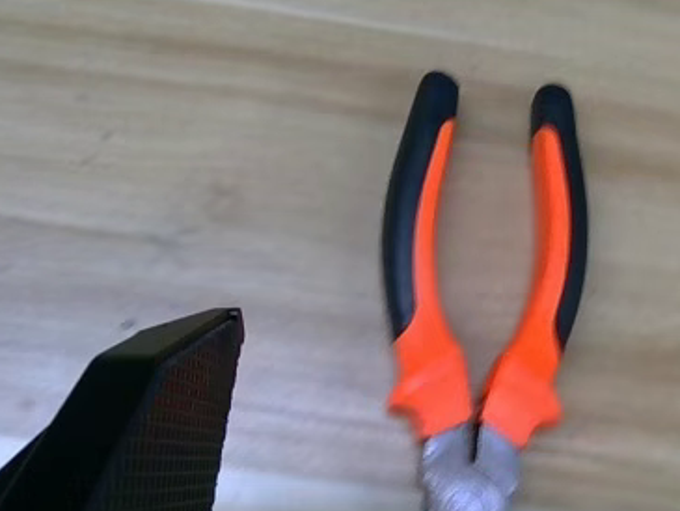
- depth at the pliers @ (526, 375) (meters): 0.186
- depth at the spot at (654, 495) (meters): 0.193
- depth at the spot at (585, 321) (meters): 0.208
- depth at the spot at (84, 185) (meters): 0.222
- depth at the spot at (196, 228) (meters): 0.218
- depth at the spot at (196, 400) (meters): 0.087
